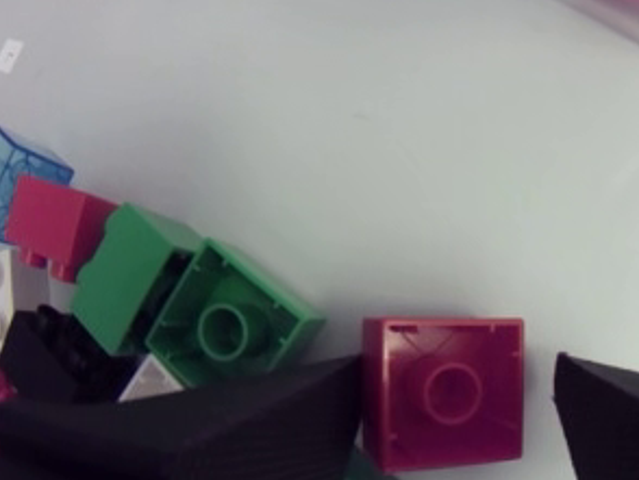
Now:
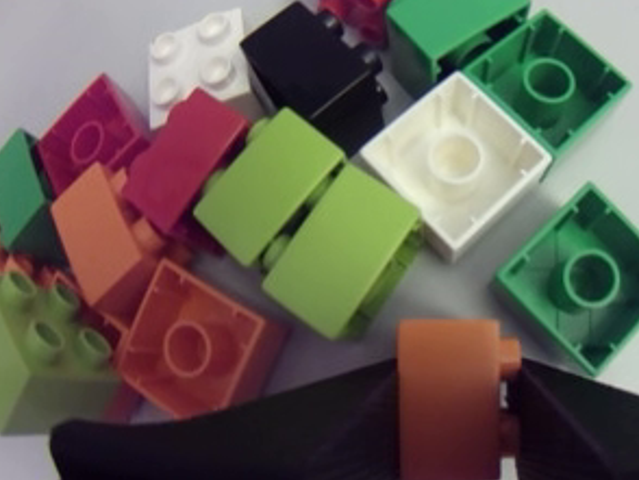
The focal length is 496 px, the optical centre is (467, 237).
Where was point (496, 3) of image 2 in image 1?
[145, 262]
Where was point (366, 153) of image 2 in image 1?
hidden
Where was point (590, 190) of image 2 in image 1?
hidden
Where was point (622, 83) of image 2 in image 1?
[304, 301]
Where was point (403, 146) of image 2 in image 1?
hidden
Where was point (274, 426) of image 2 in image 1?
on the gripper
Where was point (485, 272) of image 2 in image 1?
out of view
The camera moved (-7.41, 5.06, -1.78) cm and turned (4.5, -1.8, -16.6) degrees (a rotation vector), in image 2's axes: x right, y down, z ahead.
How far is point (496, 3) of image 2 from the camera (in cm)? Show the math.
Match in image 1: (145, 262)
Lens distortion: too large to triangulate
Estimated depth ≈ 11.1 cm
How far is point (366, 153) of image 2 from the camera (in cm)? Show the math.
Match in image 1: hidden, so can't triangulate
Estimated depth ≈ 10.8 cm
